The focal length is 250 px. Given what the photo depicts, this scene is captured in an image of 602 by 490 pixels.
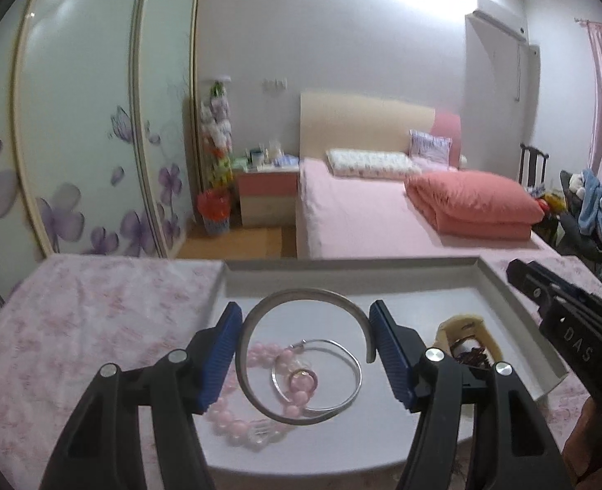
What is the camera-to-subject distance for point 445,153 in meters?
1.822

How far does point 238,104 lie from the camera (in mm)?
1769

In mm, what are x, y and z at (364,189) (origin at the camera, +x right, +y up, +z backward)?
(370, 323, -1433)

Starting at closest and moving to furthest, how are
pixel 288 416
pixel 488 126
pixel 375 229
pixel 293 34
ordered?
1. pixel 288 416
2. pixel 375 229
3. pixel 293 34
4. pixel 488 126

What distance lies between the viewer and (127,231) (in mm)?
1091

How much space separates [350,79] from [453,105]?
101.0 centimetres

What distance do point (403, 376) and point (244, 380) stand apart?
71 mm

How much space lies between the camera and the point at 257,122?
185.5cm

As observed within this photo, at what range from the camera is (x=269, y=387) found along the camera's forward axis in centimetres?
17.3

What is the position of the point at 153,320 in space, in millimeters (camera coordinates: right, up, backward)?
(-155, -79, -225)

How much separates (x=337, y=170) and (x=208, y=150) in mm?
1006

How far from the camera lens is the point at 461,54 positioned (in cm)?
147.9

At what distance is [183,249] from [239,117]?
1.123 meters

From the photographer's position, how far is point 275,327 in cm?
22.8

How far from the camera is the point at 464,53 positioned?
4.827 ft

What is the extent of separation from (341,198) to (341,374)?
1.210m

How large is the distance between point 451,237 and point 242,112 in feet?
5.724

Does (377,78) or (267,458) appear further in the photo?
(377,78)

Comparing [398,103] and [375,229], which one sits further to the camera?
[398,103]

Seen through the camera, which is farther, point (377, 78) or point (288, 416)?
point (377, 78)

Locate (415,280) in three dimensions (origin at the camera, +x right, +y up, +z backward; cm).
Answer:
(13.5, -4.2, -27.5)

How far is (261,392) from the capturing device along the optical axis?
169mm

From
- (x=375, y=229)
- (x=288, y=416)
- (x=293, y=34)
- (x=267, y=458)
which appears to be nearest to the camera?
(x=267, y=458)
